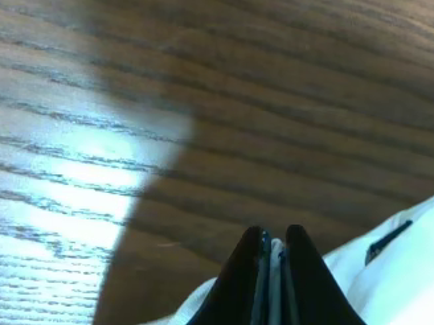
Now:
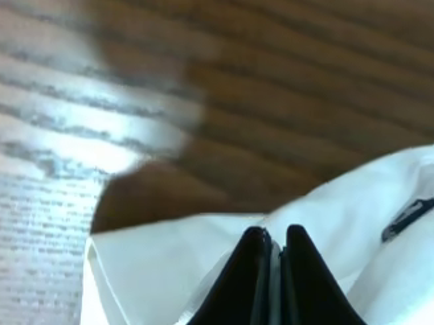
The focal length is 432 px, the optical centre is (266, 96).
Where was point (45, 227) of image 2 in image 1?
[50, 305]
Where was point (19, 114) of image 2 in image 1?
[30, 200]
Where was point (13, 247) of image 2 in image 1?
out of view
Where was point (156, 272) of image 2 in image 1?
out of view
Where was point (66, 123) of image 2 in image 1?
[73, 207]
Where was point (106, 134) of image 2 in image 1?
[109, 215]
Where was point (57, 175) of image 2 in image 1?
[63, 254]
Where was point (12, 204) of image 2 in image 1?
[20, 283]
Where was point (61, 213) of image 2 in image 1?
[66, 290]
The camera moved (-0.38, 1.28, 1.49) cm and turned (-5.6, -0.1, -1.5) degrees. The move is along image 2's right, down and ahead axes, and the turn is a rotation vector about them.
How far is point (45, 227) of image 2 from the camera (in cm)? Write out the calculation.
In image 1: (50, 305)
Lens distortion: small
Corrected for the turn = (50, 305) rotated by (5.6, 0.1, 1.5) degrees = (55, 250)
Shift in y = 250 − 227 = 23 px
Pixels from centre = 250 − 96 = 154 px
Depth = (focal length × move down − pixels from centre × move ahead) ÷ shift = (432 × 1.28 − 154 × 1.49) ÷ 23 = (552.96 − 229.46) ÷ 23 = 323.5 ÷ 23 = 14.1 cm
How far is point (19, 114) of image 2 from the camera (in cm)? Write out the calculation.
In image 1: (30, 200)
Lens distortion: small
Corrected for the turn = (30, 200) rotated by (5.6, 0.1, 1.5) degrees = (33, 150)
Shift in y = 150 − 114 = 36 px
Pixels from centre = 150 − 96 = 54 px
Depth = (focal length × move down − pixels from centre × move ahead) ÷ shift = (432 × 1.28 − 54 × 1.49) ÷ 36 = (552.96 − 80.46) ÷ 36 = 472.5 ÷ 36 = 13.1 cm
